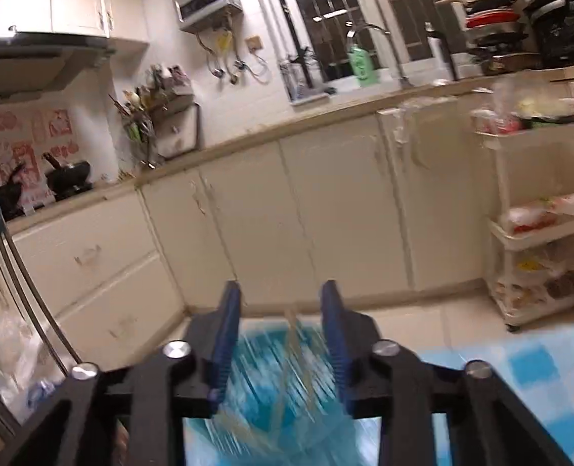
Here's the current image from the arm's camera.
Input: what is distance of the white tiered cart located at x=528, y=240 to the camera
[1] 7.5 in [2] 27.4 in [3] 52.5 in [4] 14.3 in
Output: 2
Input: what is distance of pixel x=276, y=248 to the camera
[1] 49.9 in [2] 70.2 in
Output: 1
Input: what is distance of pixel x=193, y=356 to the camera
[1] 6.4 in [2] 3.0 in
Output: 2
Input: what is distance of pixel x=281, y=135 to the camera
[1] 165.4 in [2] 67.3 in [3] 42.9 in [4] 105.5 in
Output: 3
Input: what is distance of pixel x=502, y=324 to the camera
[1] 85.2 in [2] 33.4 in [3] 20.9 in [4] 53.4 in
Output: 2
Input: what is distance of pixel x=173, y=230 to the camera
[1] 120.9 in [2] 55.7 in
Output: 2
